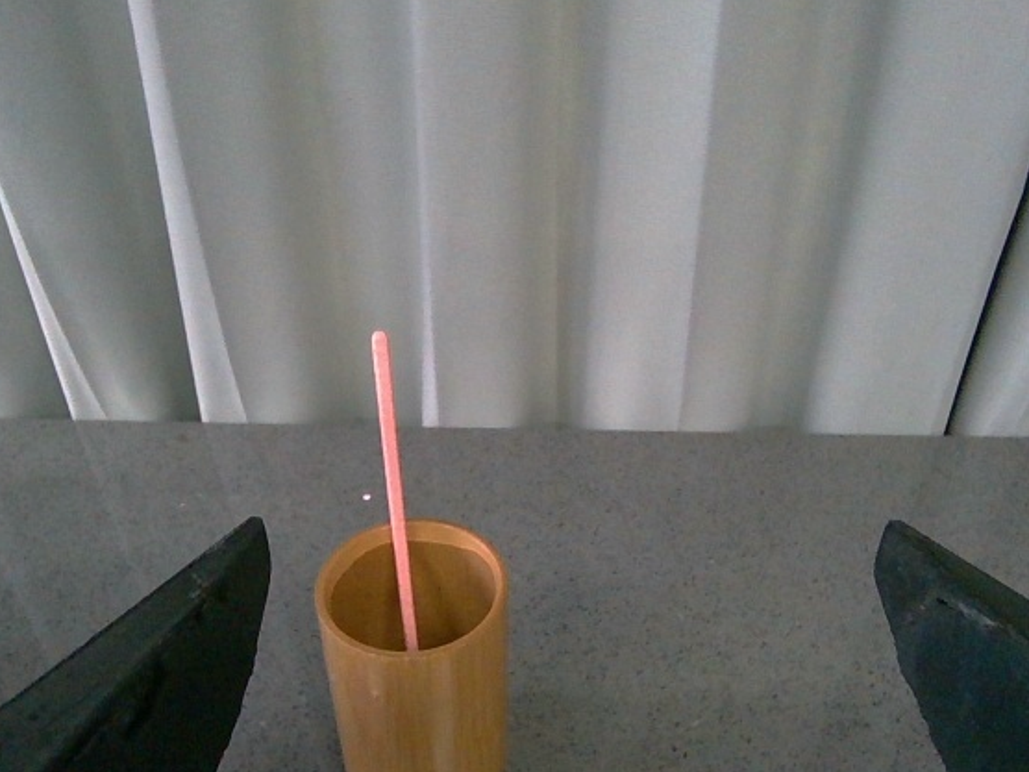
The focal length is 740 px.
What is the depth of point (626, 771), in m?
0.372
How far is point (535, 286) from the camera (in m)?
0.596
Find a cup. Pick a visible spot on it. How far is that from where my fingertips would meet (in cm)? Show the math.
Where the fingertips would meet: pixel (556, 539), depth ≈ 10.0 cm
Cup: pixel (421, 715), depth ≈ 29.5 cm
Ahead = object depth - fingertip depth = 29.5 - 10.0 = 19.5 cm
Right of the fingertips ≈ -3.9 cm
Down from the fingertips ≈ 11.5 cm
Total distance = √(ahead² + right² + down²) = √(19.5² + (-3.9)² + 11.5²) = 23.0 cm
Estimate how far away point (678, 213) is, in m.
0.536
